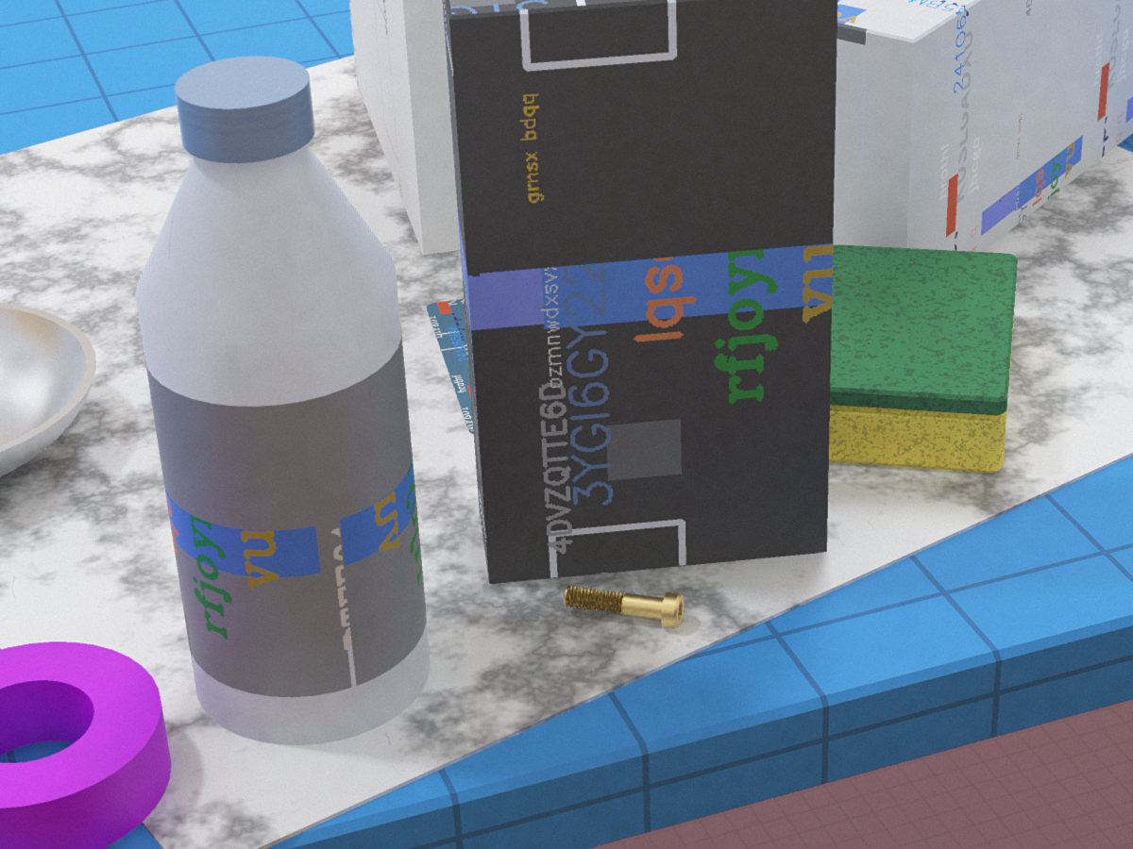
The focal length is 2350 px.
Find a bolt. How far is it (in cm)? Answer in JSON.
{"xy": [628, 604], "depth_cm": 61.5}
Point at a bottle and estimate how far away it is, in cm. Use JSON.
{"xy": [282, 423], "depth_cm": 53.3}
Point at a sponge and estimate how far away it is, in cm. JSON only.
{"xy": [921, 357], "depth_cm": 68.2}
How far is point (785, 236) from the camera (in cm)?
59.1
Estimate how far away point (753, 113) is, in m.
0.573
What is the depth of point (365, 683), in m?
0.577
